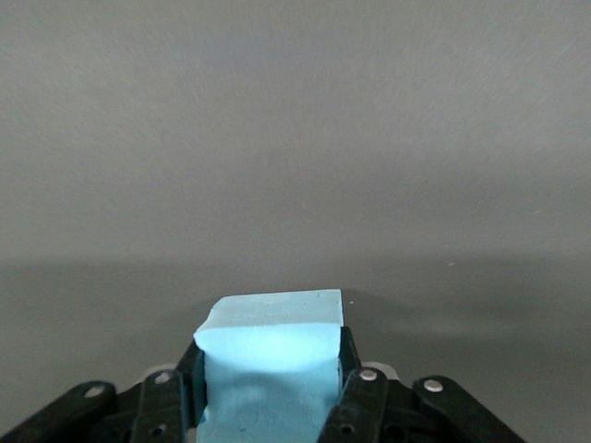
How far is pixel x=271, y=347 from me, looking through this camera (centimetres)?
13.8 centimetres
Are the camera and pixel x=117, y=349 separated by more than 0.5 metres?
no
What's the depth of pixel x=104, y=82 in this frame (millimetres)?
179 millimetres
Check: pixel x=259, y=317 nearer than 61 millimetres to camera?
no
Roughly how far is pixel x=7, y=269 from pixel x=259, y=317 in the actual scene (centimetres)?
15.2 centimetres
